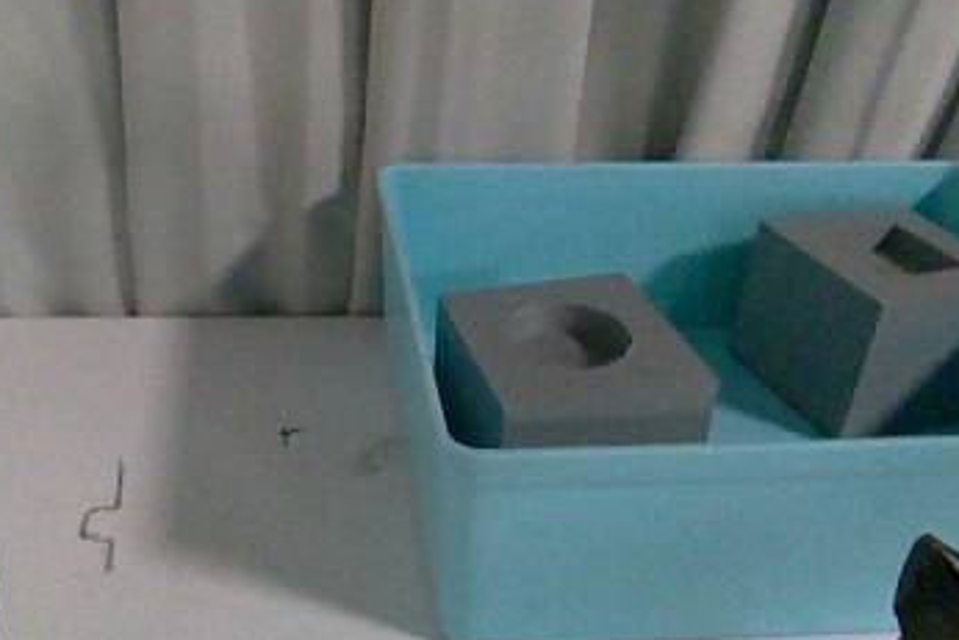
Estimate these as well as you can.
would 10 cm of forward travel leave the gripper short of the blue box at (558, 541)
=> Yes
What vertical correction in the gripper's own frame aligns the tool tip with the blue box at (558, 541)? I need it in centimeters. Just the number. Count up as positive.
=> -19
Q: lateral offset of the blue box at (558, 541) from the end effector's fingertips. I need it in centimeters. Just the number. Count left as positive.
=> -8
